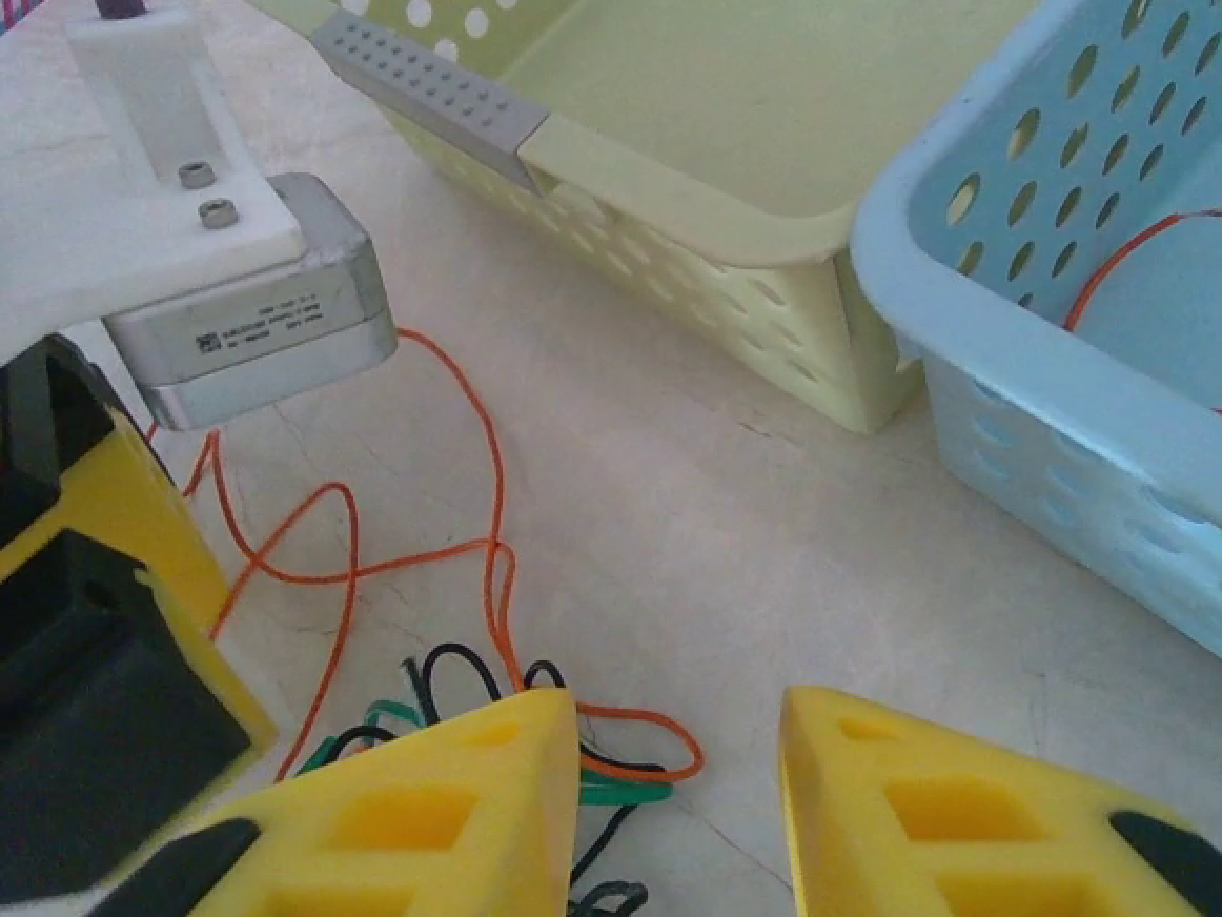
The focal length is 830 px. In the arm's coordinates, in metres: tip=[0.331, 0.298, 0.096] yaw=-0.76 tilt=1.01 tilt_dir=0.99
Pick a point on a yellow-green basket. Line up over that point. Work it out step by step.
Yellow-green basket: at (695, 228)
Spot straight below the gripper: (789, 801)
Error right in the picture ~ 0.004 m
Error up in the picture ~ 0.071 m
Picture right, in the arm's axes = (cos(yaw), sin(yaw)) = (cos(-0.76), sin(-0.76)) = (0.725, -0.689)
Picture up, in the arm's axes = (-sin(yaw), cos(yaw)) = (0.689, 0.725)
Move = error right * picture right + error up * picture up = 0.004 * (0.725, -0.689) + 0.071 * (0.689, 0.725) = (0.052, 0.049) m
Target = tip + move = (0.331, 0.298) + (0.052, 0.049) = (0.383, 0.347) m
Length of the move = sqrt(0.052**2 + 0.049**2) = 0.071 m
Lined up to begin with (within 0.02 m)? 0.071 >= 0.02, so no
